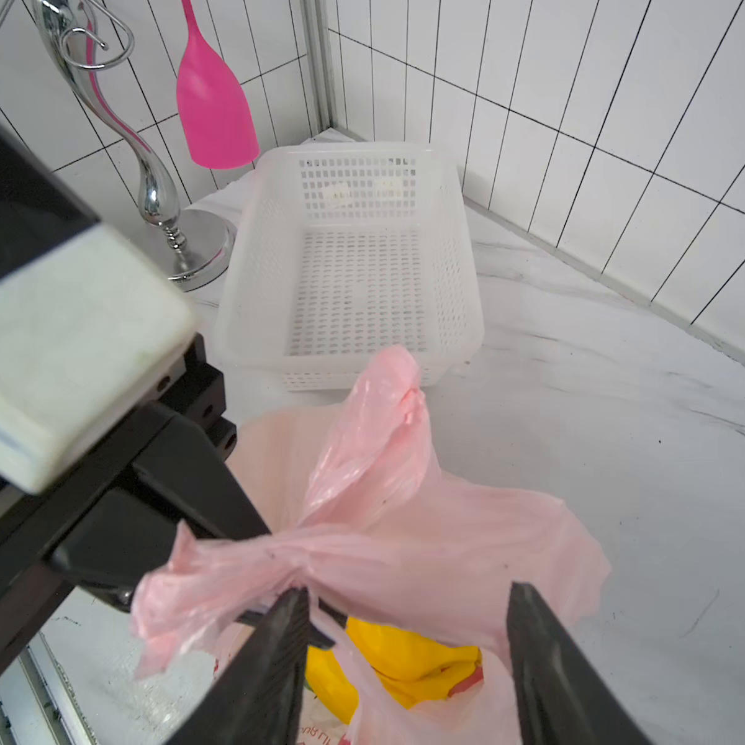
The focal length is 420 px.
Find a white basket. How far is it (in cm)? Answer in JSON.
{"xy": [352, 265], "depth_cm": 61.1}
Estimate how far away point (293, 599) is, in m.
0.087
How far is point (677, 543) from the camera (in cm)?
41.0
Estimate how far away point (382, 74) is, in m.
0.706
